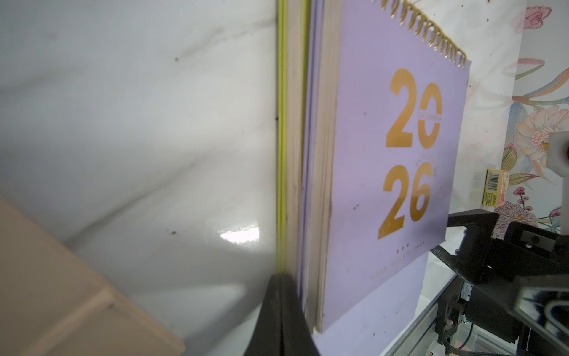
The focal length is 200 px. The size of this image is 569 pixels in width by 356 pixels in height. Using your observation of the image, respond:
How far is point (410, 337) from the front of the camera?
9.25 inches

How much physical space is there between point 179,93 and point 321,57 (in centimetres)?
5.1

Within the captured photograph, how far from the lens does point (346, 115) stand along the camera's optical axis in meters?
0.078

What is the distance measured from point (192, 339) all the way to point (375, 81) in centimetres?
12.4

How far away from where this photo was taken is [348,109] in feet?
0.255

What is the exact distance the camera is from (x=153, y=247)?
0.067 m

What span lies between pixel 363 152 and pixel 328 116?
0.025 meters

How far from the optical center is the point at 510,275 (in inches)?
6.91

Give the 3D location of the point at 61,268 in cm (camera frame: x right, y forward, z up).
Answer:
(-6.1, 5.4, -2.4)

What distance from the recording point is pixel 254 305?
0.308 feet

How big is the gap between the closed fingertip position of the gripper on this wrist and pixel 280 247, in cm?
1.7

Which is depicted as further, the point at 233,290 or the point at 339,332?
the point at 339,332

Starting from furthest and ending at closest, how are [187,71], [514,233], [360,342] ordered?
1. [514,233]
2. [360,342]
3. [187,71]

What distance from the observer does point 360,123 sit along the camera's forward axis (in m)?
0.083

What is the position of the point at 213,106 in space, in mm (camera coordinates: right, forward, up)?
(-25, 72, 23)

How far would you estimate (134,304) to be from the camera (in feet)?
0.216

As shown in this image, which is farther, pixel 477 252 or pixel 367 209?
pixel 477 252

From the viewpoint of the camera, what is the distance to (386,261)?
11.6cm

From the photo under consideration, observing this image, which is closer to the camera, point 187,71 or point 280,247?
point 187,71

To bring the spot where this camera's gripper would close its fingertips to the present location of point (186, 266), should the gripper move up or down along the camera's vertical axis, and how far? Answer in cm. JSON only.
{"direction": "up", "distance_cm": 1.8}

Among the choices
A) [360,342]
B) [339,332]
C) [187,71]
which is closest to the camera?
[187,71]

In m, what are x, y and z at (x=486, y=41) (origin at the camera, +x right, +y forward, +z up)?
(0.285, 0.276, 0.172)

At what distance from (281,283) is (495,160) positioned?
1.877ft

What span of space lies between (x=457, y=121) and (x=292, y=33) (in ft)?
0.481

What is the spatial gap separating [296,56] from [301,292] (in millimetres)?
91

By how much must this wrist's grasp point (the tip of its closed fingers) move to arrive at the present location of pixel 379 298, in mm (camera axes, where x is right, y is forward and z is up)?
(66, 40, -29)

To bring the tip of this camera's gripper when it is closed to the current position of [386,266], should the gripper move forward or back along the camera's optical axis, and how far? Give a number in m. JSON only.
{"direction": "forward", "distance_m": 0.022}
